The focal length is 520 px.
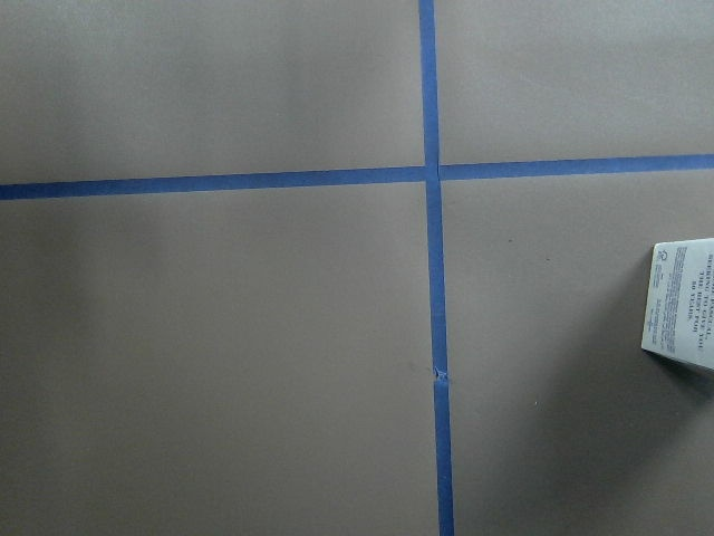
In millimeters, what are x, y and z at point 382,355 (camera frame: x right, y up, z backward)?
(16, -55, -340)

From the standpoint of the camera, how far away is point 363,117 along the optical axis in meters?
0.337

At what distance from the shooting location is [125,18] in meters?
0.336

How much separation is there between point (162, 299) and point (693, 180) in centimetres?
35.5

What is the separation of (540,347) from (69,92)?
35.0cm

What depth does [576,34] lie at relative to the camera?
1.098 ft

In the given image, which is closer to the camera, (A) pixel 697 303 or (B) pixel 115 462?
(A) pixel 697 303

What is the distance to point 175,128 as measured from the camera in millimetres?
338

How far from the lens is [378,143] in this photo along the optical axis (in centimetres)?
33.7

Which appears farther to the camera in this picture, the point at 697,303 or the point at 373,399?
the point at 373,399

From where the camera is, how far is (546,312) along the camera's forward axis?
0.339m

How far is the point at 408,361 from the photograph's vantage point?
340 mm

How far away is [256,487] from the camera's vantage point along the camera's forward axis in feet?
1.123

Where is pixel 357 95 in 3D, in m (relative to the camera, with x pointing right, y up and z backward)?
(0.000, 0.114, -0.336)

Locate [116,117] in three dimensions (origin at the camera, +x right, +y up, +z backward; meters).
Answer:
(-0.157, 0.100, -0.338)

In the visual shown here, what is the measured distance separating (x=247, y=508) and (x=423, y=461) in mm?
120

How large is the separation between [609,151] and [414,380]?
195 millimetres

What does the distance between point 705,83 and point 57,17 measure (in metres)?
0.424

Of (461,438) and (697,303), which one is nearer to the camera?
(697,303)

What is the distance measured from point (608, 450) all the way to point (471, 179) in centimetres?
20.0

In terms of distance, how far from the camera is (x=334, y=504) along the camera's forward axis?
34.2cm
